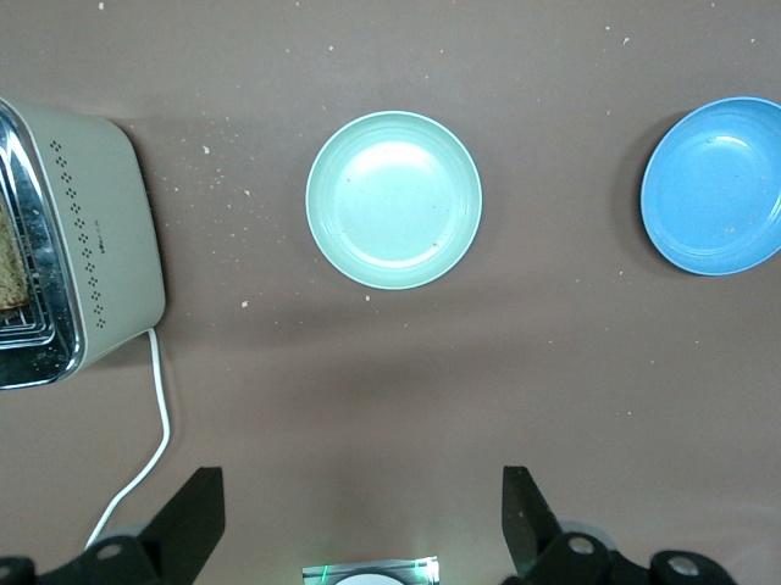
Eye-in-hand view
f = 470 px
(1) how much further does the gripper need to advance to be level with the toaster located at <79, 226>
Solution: 25.7cm.
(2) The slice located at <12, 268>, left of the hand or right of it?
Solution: Left.
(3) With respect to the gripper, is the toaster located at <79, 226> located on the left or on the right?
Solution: Left.
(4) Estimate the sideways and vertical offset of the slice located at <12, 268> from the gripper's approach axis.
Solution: Left by 30.7cm, up by 6.6cm.
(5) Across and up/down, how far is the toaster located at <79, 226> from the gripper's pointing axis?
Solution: Left by 26.6cm, up by 10.3cm.
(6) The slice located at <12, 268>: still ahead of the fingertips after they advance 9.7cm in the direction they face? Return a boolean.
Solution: True
